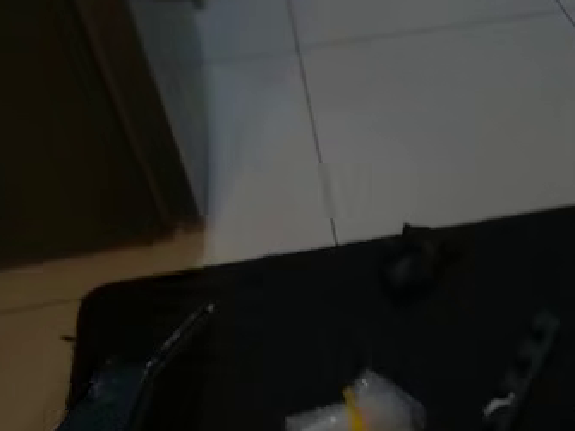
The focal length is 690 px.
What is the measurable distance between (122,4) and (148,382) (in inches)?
24.98

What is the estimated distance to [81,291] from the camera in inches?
33.56

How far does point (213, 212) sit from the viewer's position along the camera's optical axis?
0.907 metres

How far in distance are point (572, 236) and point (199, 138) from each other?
0.495 metres

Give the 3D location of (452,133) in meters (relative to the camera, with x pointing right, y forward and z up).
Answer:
(0.232, 0.939, 0.115)

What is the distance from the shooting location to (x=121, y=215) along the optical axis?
841 mm

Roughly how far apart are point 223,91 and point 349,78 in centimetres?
19.4

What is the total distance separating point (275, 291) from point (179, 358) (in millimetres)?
706

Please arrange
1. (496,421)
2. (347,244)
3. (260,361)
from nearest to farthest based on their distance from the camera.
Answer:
(496,421), (260,361), (347,244)

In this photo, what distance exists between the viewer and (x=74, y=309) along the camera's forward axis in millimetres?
834

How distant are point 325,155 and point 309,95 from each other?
0.453ft

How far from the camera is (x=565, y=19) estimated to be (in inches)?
43.07

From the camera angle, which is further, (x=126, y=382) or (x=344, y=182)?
(x=344, y=182)

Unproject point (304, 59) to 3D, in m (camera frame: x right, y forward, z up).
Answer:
(0.031, 1.107, 0.249)

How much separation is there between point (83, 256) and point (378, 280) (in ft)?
1.237

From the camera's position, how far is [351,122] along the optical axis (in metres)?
0.987

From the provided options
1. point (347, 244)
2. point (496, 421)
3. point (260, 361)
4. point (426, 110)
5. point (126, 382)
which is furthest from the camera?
point (426, 110)

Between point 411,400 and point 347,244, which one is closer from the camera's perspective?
point 411,400

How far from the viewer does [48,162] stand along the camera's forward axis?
2.572ft

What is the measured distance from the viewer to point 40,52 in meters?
0.696

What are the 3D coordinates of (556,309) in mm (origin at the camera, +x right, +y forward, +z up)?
(292, 704, -102)

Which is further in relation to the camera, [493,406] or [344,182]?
[344,182]

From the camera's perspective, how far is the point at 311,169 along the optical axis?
93.4 centimetres
